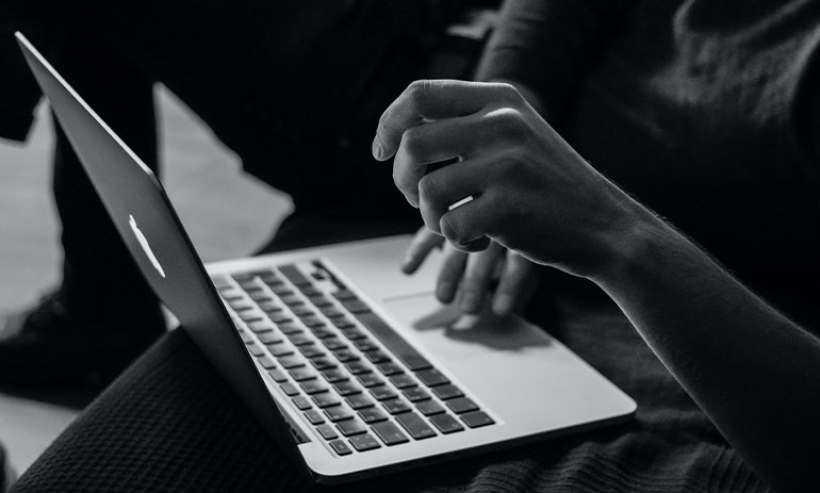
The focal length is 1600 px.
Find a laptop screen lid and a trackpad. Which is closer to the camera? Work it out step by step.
Laptop screen lid: pixel (156, 240), depth ≈ 101.8 cm
Trackpad: pixel (463, 329), depth ≈ 119.1 cm
Comparison: 101.8 < 119.1
Closer: laptop screen lid
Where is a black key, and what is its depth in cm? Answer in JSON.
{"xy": [394, 342], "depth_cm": 115.0}
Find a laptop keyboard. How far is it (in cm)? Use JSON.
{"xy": [342, 361], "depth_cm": 111.7}
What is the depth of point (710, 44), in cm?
126.4
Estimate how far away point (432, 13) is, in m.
1.500
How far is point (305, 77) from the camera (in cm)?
145.6
